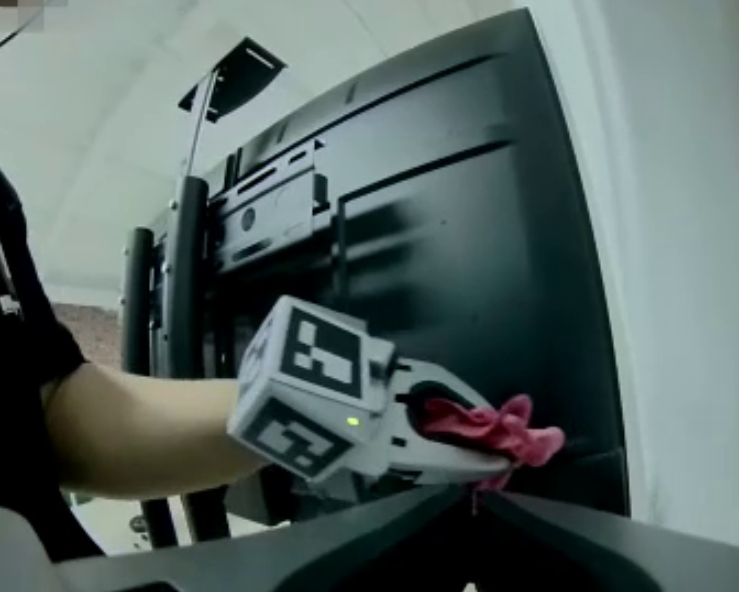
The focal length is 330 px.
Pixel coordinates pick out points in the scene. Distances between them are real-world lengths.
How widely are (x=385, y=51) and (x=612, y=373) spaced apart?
1.982 m

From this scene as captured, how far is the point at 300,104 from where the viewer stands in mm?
2009

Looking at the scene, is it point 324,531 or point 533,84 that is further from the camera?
point 533,84

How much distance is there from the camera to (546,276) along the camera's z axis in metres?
0.274

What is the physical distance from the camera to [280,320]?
0.605 feet

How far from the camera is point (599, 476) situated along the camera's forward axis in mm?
216

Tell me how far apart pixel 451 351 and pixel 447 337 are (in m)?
0.014

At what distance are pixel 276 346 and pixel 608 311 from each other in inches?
10.68

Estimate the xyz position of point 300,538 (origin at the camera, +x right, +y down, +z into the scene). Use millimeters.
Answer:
(-20, 57, 72)

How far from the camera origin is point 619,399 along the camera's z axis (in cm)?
22.7

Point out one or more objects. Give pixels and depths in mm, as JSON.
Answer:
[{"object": "cloth", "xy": [500, 421], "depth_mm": 207}, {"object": "screen", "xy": [438, 251], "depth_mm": 341}]

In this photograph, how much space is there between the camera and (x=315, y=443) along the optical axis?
165 mm

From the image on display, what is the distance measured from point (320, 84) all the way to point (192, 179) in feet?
5.801

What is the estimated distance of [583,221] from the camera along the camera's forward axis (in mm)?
269

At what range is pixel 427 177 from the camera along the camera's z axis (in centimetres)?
36.4

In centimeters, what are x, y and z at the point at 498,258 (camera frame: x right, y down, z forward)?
(12.1, -3.8, 30.2)

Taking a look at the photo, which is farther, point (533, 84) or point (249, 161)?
point (249, 161)

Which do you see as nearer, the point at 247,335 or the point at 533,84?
the point at 533,84
